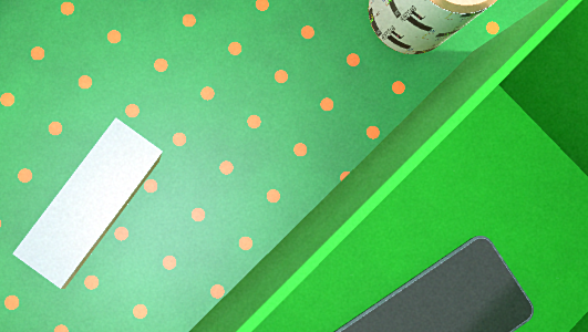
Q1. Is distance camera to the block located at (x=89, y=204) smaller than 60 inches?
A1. yes

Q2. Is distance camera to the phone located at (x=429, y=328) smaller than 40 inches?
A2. yes

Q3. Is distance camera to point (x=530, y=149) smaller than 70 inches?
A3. yes

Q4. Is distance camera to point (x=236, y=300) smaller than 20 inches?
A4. no

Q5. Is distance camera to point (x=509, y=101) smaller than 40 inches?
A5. yes

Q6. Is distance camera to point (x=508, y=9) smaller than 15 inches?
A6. no

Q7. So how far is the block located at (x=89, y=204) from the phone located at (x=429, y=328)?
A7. 10.1 inches

